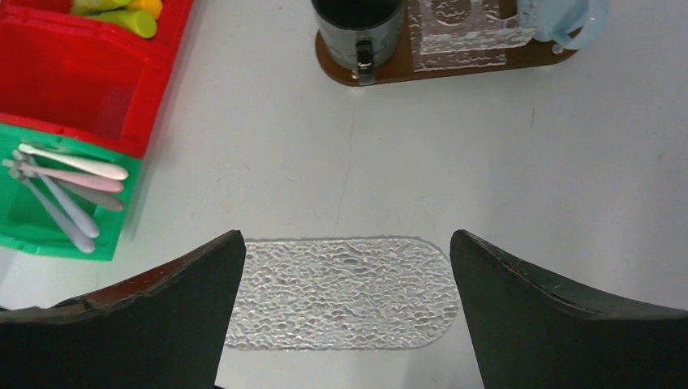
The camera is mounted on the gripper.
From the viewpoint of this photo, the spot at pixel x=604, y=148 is 383 millimetres away.
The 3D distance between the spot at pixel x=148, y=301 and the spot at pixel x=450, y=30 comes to 318 millimetres.
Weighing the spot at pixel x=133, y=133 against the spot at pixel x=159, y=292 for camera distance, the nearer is the spot at pixel x=159, y=292.
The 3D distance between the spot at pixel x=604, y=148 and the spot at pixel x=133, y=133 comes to 528 millimetres.
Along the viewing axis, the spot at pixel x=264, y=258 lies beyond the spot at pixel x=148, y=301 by 320 millimetres.
